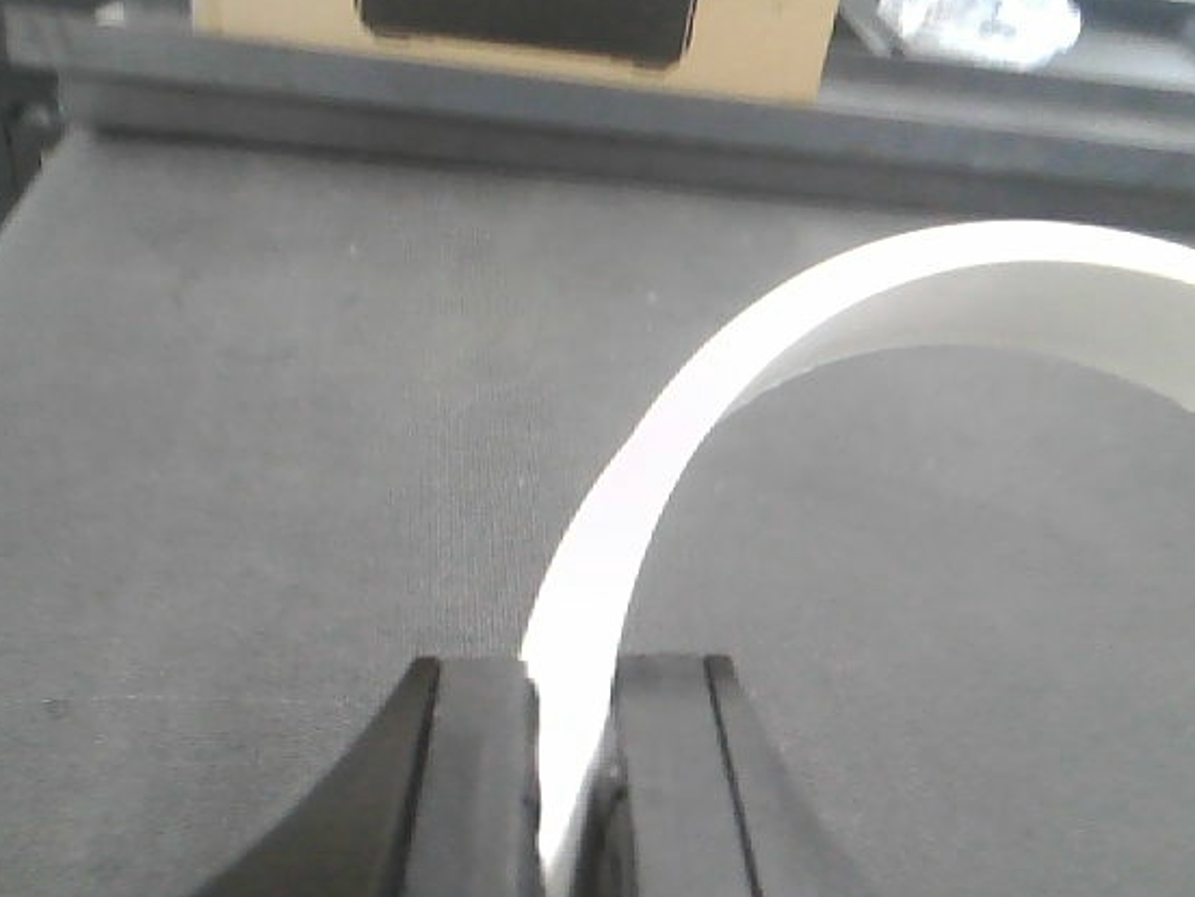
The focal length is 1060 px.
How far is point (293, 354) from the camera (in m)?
0.623
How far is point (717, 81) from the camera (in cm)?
84.8
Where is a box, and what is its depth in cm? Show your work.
Location: (732, 24)
Opposite edges: (195, 26), (832, 26)
Size in the image = 832 - 195 = 637 px
True size ~ 48.2 cm
Depth = focal length * true size / size in the image = 1060 * 48.2 / 637 = 80.2 cm
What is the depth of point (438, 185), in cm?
82.6
